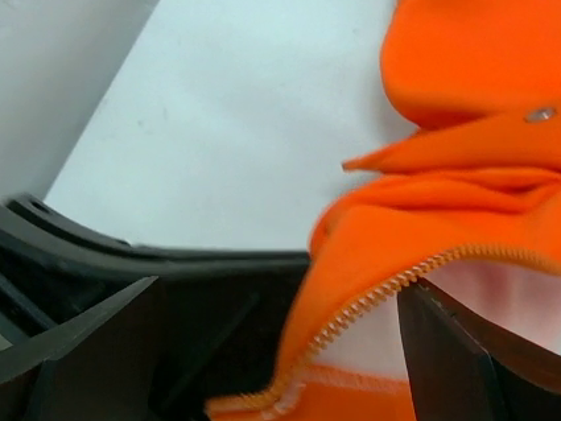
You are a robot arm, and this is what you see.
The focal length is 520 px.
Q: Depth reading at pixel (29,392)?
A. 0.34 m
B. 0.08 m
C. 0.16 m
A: B
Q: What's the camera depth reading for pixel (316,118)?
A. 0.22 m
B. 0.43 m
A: B
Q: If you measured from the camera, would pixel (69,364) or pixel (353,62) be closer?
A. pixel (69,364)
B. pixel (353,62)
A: A
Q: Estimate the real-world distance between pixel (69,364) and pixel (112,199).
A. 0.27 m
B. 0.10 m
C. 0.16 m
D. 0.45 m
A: D
